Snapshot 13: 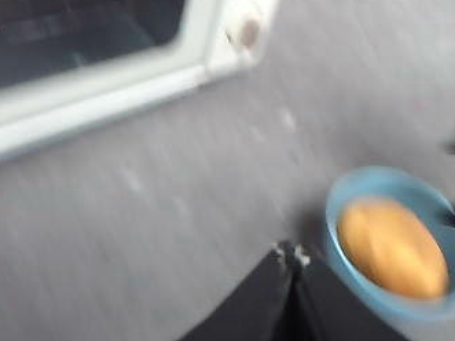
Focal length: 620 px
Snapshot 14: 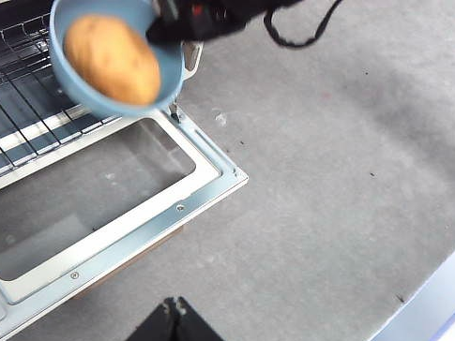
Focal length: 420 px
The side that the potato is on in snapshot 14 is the left.
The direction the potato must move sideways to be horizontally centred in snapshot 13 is left.
